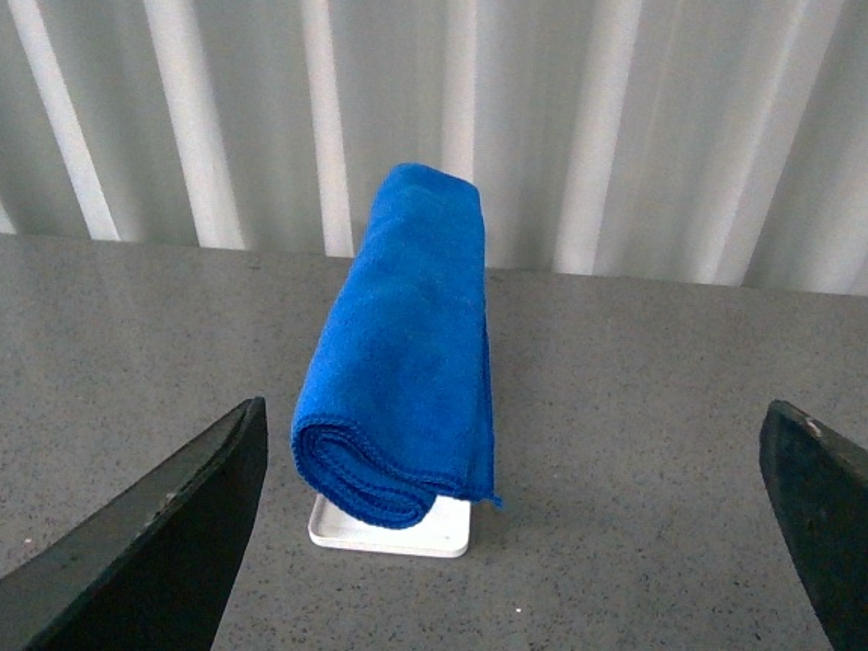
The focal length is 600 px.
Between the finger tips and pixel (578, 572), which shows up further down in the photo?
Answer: Pixel (578, 572).
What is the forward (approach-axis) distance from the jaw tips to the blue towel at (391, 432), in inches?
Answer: 5.6 inches.
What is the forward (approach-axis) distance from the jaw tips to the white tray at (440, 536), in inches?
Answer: 7.5 inches.
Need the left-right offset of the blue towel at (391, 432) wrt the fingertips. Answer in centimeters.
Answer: Left: 3.9 centimeters.
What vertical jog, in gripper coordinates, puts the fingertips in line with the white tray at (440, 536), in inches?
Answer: Down: 10.6 inches.
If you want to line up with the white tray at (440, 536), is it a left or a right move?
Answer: Left.
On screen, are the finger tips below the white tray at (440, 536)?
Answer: No.
